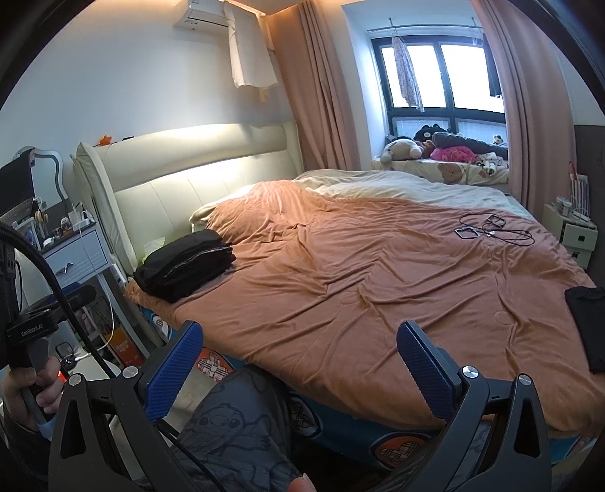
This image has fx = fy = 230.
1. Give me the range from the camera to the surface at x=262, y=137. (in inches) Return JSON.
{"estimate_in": 62.4}
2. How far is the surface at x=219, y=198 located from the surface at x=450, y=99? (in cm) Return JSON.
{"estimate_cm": 173.4}
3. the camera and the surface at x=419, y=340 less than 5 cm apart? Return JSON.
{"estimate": false}
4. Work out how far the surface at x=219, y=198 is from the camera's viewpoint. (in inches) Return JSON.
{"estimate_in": 49.8}
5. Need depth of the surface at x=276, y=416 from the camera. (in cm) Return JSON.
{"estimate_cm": 30.1}
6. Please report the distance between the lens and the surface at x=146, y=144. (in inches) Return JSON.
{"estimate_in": 35.8}
